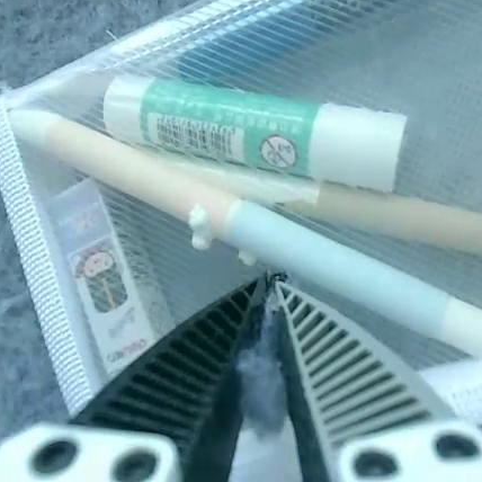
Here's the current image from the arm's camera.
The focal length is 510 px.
The length of the stationery is what (cm)? Answer in JSON.
Answer:
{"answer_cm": 9.6}
Give me the width of the stationery, please. Report lengths in cm. Answer in JSON.
Answer:
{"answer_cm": 2.2}
Estimate the camera's range to the stationery. Report lengths in cm. Answer in JSON.
Answer:
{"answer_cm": 15.3}
